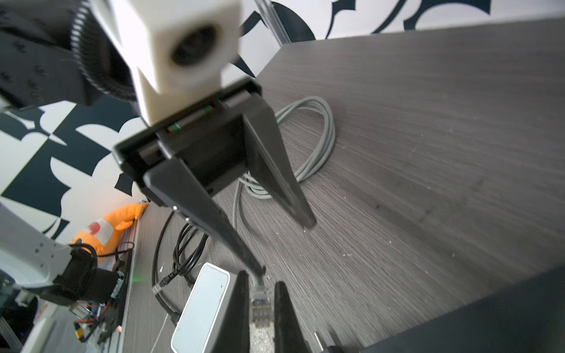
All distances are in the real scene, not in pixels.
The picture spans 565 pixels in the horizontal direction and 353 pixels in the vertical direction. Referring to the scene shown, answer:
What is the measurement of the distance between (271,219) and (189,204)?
0.20m

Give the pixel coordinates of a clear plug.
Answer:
(260,301)

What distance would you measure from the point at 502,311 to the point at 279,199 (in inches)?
5.74

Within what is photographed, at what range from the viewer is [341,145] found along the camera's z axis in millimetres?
286

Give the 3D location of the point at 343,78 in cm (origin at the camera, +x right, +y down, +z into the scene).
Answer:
(13.5, -17.2, 36.5)

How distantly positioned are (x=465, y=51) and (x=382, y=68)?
0.10 metres

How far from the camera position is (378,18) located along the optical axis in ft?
1.28

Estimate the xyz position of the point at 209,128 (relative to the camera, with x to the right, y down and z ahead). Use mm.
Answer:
(-37, -29, 122)

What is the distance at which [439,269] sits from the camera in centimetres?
15.9

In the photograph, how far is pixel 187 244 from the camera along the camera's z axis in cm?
39.7

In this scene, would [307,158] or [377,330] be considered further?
[307,158]

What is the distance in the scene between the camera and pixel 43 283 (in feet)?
1.17

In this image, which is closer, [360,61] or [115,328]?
[360,61]

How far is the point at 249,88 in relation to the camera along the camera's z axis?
0.470ft

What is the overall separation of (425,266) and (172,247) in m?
0.43

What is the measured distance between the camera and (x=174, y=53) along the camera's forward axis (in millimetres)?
69

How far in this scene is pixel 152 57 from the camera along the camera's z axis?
0.06 metres

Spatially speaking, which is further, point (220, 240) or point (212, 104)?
point (212, 104)
